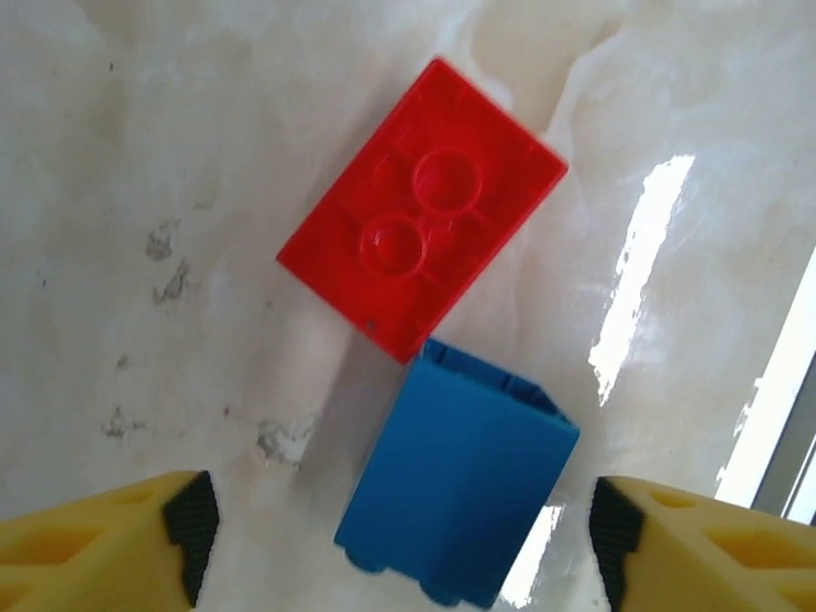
The loose blue brick at pixel (459,490): how do the jaws need to move on all three axes to get there? Give it in centimeters. Round it. Spell it out.
Answer: Right by one centimetre / up by one centimetre / back by zero centimetres.
